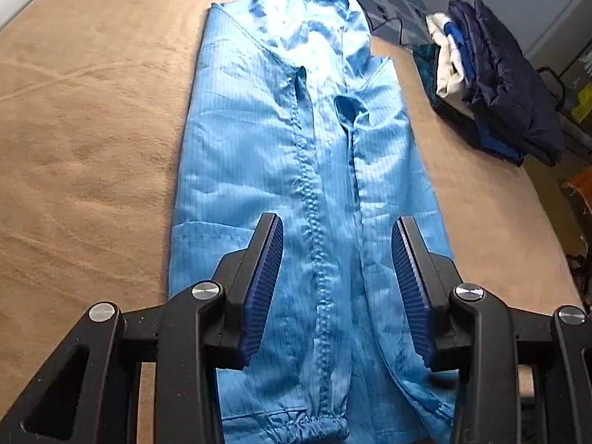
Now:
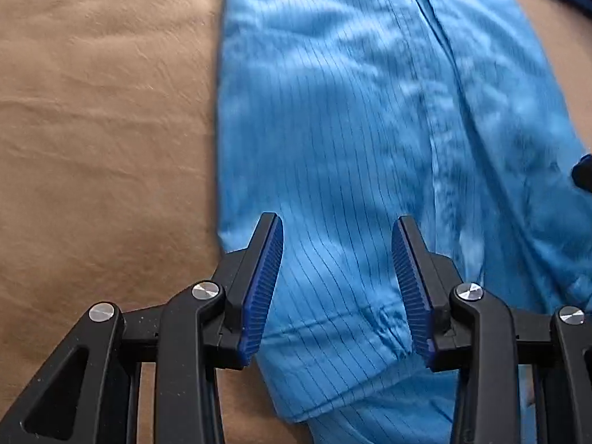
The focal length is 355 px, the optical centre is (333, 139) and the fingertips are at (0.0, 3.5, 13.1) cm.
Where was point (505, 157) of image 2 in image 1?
[382, 319]
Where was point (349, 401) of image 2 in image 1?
out of view
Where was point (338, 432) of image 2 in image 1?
out of view
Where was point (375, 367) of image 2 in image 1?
out of view
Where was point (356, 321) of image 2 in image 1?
[251, 421]
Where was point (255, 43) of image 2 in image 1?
[196, 233]
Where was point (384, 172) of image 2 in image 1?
[278, 330]
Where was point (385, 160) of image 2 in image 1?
[280, 321]
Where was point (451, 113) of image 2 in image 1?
[337, 287]
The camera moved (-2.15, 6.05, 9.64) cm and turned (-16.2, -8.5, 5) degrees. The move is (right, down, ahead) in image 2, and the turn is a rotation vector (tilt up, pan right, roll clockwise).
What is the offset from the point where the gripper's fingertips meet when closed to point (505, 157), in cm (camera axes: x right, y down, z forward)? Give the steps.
In image 1: (382, 319)
Lens distortion: too large to triangulate
Estimated depth ~ 23.4 cm
Right of the camera ~ 12.4 cm
Down from the camera ~ 1.3 cm
Offset = (right, down, depth) - fingertips = (12.4, 1.3, 23.4) - (0.0, 3.5, 13.1) = (12.4, -2.2, 10.3) cm
Would closing now pinch that exact spot? no
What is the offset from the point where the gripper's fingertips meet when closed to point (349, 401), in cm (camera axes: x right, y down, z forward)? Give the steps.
In image 1: out of view, so can't triangulate
Estimated depth ~ 12.1 cm
Right of the camera ~ 0.7 cm
Down from the camera ~ 11.2 cm
Offset = (right, down, depth) - fingertips = (0.7, 11.2, 12.1) - (0.0, 3.5, 13.1) = (0.7, 7.7, -1.0) cm
Would closing now pinch that exact spot? no
